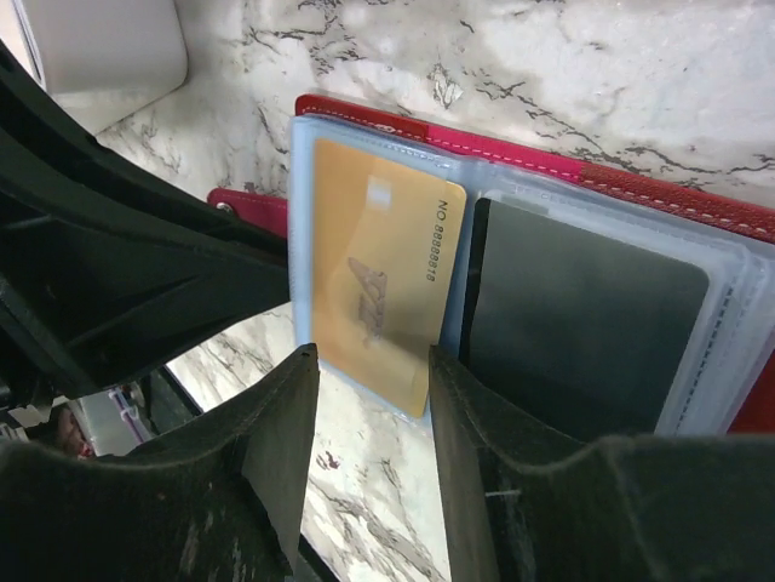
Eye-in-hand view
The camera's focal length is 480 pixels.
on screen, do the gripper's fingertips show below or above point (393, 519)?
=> Above
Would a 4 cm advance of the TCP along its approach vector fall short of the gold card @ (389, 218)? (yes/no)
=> No
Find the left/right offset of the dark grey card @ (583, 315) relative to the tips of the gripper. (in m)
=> Right: 0.047 m
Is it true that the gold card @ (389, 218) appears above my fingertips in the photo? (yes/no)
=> Yes
